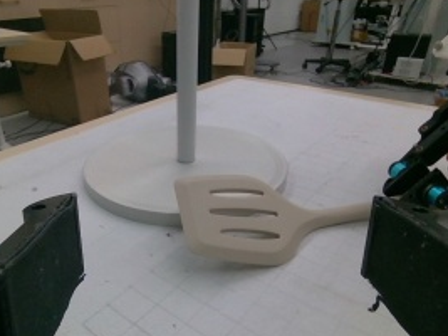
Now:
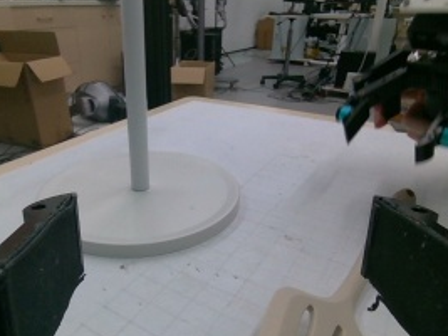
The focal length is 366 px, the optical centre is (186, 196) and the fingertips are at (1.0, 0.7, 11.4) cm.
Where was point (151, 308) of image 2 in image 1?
[198, 275]
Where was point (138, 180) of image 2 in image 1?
[183, 153]
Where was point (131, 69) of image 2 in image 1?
[184, 47]
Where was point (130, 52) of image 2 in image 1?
[183, 31]
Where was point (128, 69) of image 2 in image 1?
[181, 47]
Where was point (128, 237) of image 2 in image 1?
[174, 206]
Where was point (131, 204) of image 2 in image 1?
[176, 175]
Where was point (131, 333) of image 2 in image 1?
[178, 298]
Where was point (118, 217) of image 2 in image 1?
[163, 187]
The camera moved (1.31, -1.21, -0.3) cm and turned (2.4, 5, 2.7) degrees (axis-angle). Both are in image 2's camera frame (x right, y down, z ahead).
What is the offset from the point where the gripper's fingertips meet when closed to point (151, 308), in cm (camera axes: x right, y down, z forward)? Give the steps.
In image 1: (198, 275)
Lens distortion: small
With the camera's turn undone = (198, 275) rotated by (-2.4, -5, -2.7) degrees = (170, 291)
Disparity in x = 170 − 151 = 19 px
Pixels from centre = 170 − 186 = -16 px
Depth = (focal length × move right − pixels from centre × move ahead) ÷ disparity = (366 × 1.31 − (-16) × (-0.3)) ÷ 19 = (479.46 − 4.8) ÷ 19 = 474.66 ÷ 19 = 25.0 cm
Right of the camera = (x − centre x) × depth ÷ focal length = (151 − 186) × 25.0 ÷ 366 = -2.4 cm
Down from the camera = (y − centre y) × depth ÷ focal length = (308 − 196) × 25.0 ÷ 366 = 7.7 cm
From the fingertips = (right, down, depth) − fingertips = (-2.4, 7.7, 25.0) − (1.0, 0.7, 11.4) = (-3.4, 7.0, 13.6) cm
Would the fingertips close on that exact spot? no
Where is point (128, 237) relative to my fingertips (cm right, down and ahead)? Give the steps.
In image 1: (174, 206)
Lens distortion: small
With the camera's turn undone = (174, 206) rotated by (-2.4, -5, -2.7) degrees = (143, 223)
Disparity in x = 143 − 128 = 15 px
Pixels from centre = 143 − 186 = -43 px
Depth = (focal length × move right − pixels from centre × move ahead) ÷ disparity = (366 × 1.31 − (-43) × (-0.3)) ÷ 15 = (479.46 − 12.9) ÷ 15 = 466.56 ÷ 15 = 31.1 cm
Right of the camera = (x − centre x) × depth ÷ focal length = (128 − 186) × 31.1 ÷ 366 = -4.9 cm
Down from the camera = (y − centre y) × depth ÷ focal length = (237 − 196) × 31.1 ÷ 366 = 3.5 cm
From the fingertips = (right, down, depth) − fingertips = (-4.9, 3.5, 31.1) − (1.0, 0.7, 11.4) = (-5.9, 2.8, 19.7) cm
Would the fingertips close on that exact spot? no
